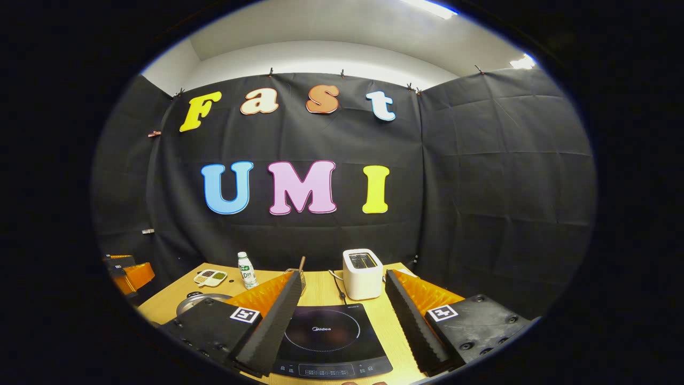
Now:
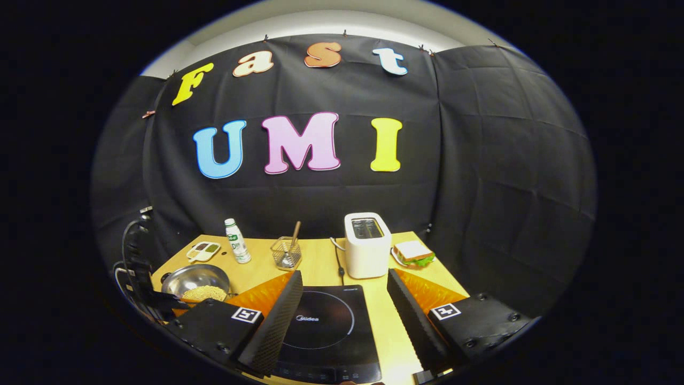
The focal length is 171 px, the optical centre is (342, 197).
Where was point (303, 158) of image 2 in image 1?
[304, 202]
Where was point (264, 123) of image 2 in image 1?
[270, 167]
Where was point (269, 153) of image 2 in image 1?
[274, 195]
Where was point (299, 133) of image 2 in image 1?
[301, 180]
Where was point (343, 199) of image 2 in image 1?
[339, 238]
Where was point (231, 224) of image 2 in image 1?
[243, 257]
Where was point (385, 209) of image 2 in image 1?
[376, 245]
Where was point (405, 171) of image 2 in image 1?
[392, 212]
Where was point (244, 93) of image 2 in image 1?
[251, 133]
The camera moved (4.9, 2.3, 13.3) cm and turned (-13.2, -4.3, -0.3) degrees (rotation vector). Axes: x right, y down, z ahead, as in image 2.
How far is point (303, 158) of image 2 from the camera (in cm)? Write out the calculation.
Match in image 1: (304, 202)
Lens distortion: too large to triangulate
Estimated depth: about 79.6 cm
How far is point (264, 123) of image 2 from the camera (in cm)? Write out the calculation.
Match in image 1: (270, 167)
Lens distortion: too large to triangulate
Estimated depth: about 72.0 cm
